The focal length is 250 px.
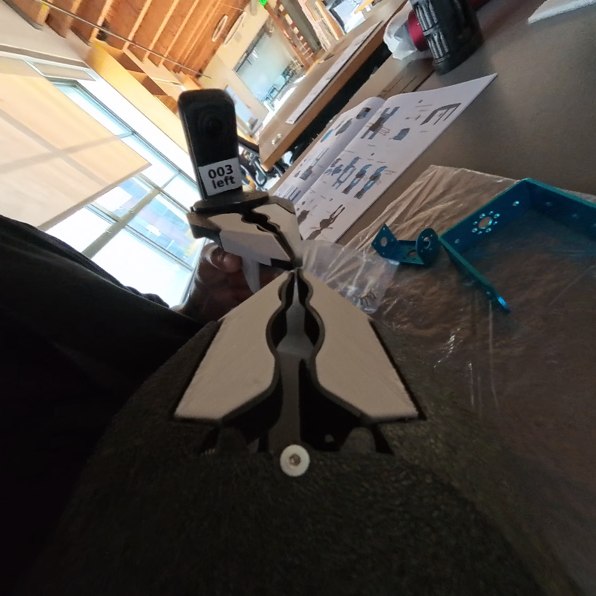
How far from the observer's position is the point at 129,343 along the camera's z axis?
0.826 feet

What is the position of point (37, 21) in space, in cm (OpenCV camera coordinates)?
(-292.4, -310.6, 283.6)

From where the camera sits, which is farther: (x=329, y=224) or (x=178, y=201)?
(x=178, y=201)

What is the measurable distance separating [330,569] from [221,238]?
0.175 meters

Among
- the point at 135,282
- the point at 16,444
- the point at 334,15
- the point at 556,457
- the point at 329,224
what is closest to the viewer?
the point at 556,457

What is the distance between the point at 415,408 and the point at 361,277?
0.172m

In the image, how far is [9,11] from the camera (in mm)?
2650

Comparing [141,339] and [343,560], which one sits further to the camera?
[141,339]

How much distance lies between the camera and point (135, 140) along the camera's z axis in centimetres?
383.7

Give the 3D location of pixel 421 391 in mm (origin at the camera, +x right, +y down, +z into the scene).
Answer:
(33, 25, 70)

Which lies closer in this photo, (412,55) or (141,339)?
(141,339)

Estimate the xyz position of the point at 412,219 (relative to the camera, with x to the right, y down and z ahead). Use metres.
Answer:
(0.107, -0.073, 0.238)

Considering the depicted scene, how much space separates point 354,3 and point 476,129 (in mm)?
4041

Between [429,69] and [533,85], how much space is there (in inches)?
9.15

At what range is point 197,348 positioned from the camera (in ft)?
0.274

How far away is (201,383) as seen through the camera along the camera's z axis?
0.072 m

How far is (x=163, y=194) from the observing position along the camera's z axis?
3544 mm

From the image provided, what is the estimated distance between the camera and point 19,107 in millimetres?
2143

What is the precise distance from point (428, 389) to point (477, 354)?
96 millimetres

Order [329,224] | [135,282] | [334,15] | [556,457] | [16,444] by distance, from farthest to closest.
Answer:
[334,15], [135,282], [329,224], [16,444], [556,457]

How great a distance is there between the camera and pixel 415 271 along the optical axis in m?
0.203

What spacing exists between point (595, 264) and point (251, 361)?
0.173 metres

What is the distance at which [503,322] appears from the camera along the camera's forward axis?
0.464ft
